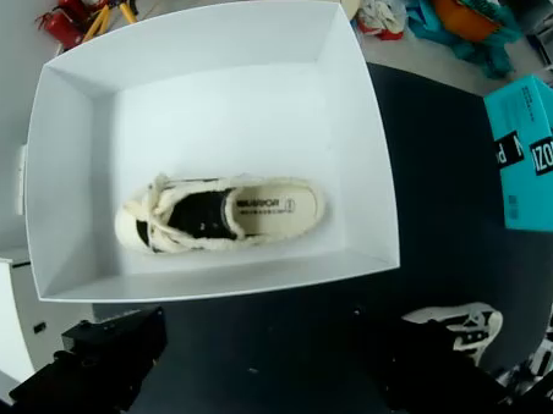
I'm trying to figure out if the point at (398, 413) or the point at (165, 186) is closer to the camera. Which? Reply in plain English.
=> Between the point at (398, 413) and the point at (165, 186), the one closer to the camera is the point at (165, 186).
Depth to the point at (217, 336), please. (in centimetres) Reply in plain English.
=> The distance between the camera and the point at (217, 336) comes out to 32.9 cm.
66 cm — is the point at (87, 155) closer than that to the camera? Reply YES or NO.
=> YES.
How far apart, point to point, are the point at (280, 148) and the point at (66, 93)? (in centimetres) Reply in plain English.
=> The actual distance between the point at (280, 148) and the point at (66, 93) is close to 32.9 cm.
Tell me the distance between the camera and the point at (280, 148). (in centimetres) Reply in plain English.
=> From the viewpoint of this photo, the point at (280, 148) is 34.8 cm away.
Between the point at (165, 186) and the point at (87, 155), what's the distance? (in centimetres) Reply in plain English.
=> The real-world distance between the point at (165, 186) and the point at (87, 155) is approximately 17.6 cm.
Is the gap between the camera and the point at (323, 323) smaller than 50 cm? Reply YES or NO.
=> YES.
